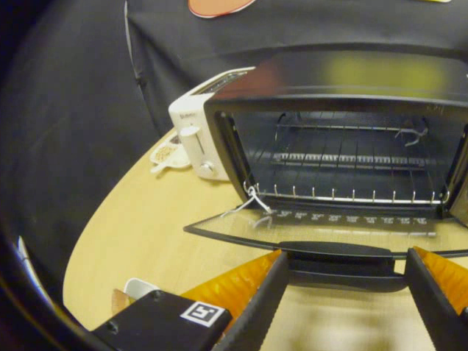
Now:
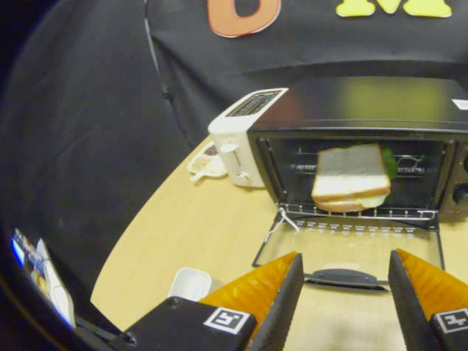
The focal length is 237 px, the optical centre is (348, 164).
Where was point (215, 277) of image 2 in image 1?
[174, 290]
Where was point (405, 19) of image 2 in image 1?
[401, 2]
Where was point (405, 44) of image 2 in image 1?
[398, 27]
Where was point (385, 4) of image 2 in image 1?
out of view
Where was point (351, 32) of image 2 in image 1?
[340, 13]
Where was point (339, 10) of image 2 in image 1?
out of view
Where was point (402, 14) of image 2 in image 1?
out of view
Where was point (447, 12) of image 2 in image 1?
out of view
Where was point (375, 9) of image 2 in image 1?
out of view
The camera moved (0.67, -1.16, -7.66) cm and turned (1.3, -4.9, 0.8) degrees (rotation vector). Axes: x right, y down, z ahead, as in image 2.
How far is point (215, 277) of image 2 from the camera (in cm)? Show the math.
Same point in image 1: (174, 290)
Lens distortion: too large to triangulate
Depth ≈ 27.8 cm
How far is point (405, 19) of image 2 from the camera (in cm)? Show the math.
Same point in image 1: (401, 2)
Lens distortion: too large to triangulate
Depth ≈ 55.8 cm
